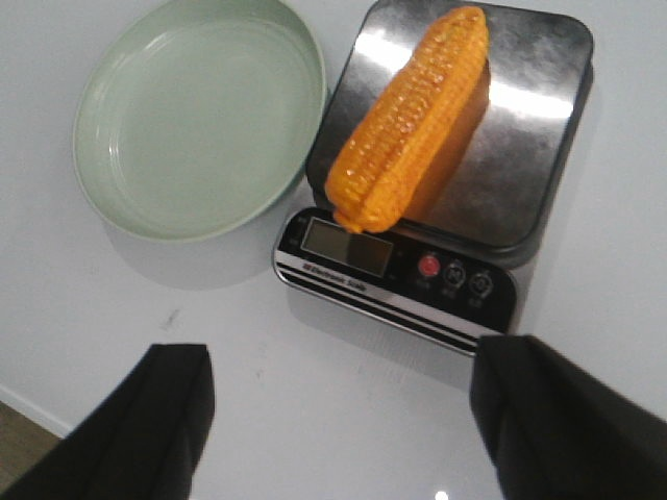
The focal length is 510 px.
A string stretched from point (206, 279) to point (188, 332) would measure 3.7cm.
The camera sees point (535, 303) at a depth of 29.3cm.
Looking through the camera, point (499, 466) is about 9.9cm away.
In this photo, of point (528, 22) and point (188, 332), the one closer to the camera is point (528, 22).
